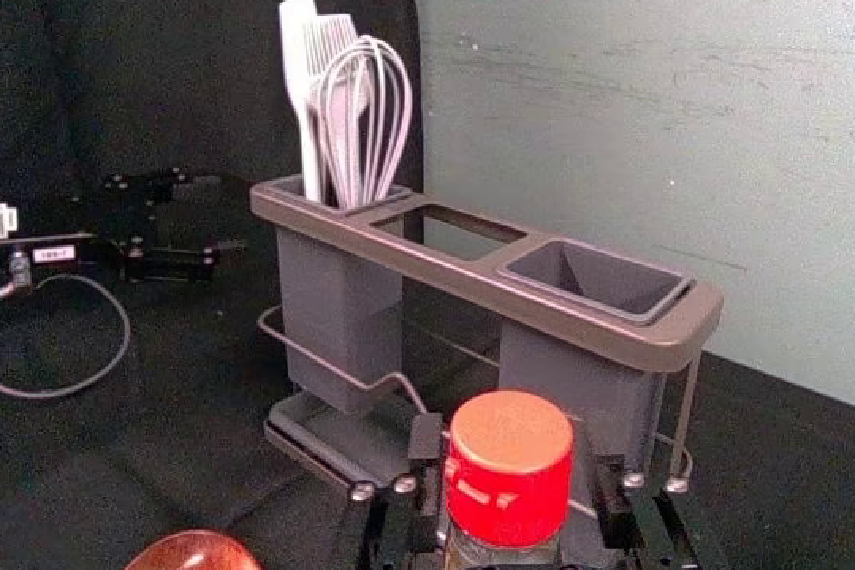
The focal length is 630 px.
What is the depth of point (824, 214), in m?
0.693
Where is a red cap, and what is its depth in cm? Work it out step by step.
Pixel: (512, 459)
Endpoints: (499, 549), (519, 390)
Size in pixels = sqrt((519 - 499)^2 + (549 - 390)^2) = 160 px
Actual size ≈ 3.8 cm
Depth = focal length * actual size / size in pixels = 630 * 3.8 / 160 = 15.0 cm
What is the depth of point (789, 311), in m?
0.744
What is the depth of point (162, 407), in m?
0.402
